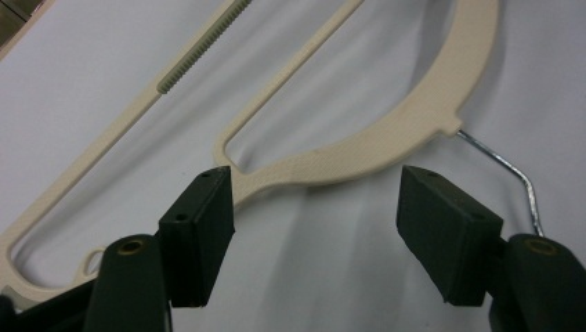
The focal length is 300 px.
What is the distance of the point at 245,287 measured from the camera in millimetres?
126

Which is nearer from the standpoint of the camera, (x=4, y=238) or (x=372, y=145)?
(x=372, y=145)

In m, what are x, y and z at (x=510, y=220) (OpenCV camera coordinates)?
(0.078, 0.020, 0.107)

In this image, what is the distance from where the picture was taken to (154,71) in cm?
21.5

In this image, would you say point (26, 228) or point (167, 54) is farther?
point (167, 54)

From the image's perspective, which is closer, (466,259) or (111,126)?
(466,259)

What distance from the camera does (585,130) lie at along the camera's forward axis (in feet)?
0.37

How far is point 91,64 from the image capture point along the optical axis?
0.25 meters

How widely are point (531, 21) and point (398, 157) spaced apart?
100 mm

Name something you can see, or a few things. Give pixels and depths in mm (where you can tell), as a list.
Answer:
- wire hook [512,169]
- curved shoulder [360,148]: 119 mm

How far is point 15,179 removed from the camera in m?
0.21

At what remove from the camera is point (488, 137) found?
122 millimetres

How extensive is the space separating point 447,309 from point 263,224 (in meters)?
0.08

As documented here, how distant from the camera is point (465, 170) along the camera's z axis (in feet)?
0.39

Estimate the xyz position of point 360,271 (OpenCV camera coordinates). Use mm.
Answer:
(26, 41, 115)

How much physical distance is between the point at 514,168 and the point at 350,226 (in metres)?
0.07

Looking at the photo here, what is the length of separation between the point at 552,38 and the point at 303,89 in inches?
4.52

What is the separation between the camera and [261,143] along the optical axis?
0.16 m
